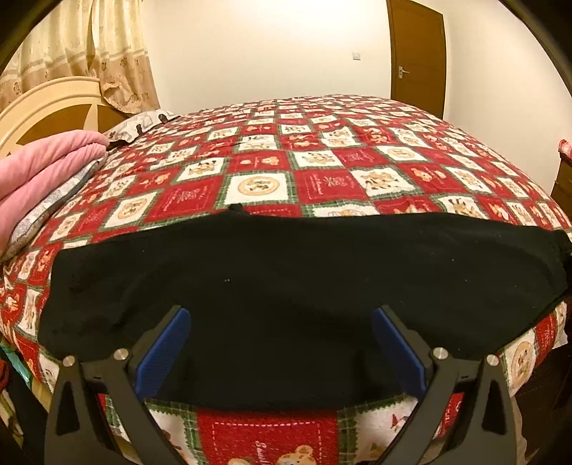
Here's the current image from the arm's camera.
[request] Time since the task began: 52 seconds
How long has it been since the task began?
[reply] It has been 52 seconds since the task began.
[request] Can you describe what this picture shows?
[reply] A black piece of fabric lies on a bed with a red and white patterned cover, with gripper fingers in the foreground and a curtain, pale walls and a brown door behind.
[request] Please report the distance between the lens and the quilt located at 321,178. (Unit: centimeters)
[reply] 28.2
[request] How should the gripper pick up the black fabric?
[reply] Pinch an edge and lift gently.
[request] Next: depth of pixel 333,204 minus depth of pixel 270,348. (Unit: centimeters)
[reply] 10.5
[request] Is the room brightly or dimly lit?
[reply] The room is brightly lit.
